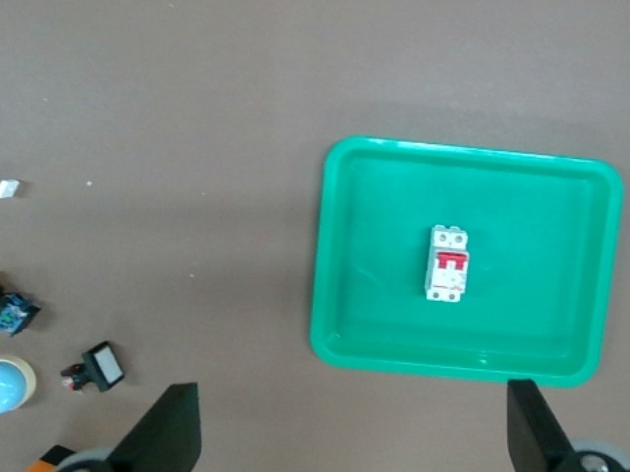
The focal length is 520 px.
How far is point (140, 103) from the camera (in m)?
0.591
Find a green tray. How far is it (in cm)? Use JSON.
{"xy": [538, 215], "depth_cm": 60.3}
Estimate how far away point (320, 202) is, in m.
0.603
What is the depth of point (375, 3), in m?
0.579
